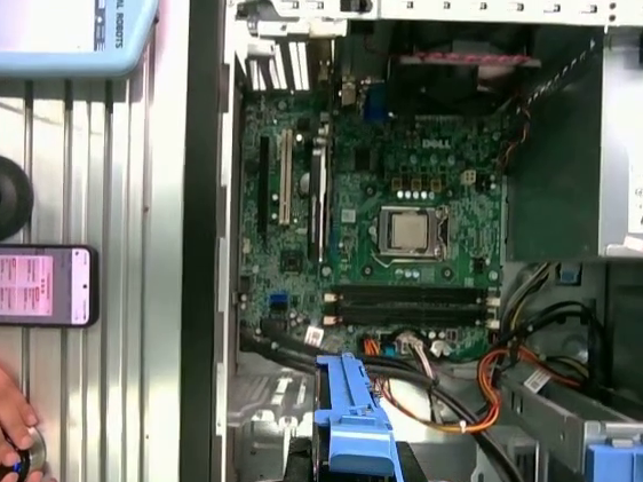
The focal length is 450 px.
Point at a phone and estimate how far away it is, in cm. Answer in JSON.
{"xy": [24, 285], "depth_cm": 42.9}
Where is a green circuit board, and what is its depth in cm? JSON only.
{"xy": [417, 188], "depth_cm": 41.6}
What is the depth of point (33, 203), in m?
0.441
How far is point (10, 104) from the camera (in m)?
0.439
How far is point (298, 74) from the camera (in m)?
0.378
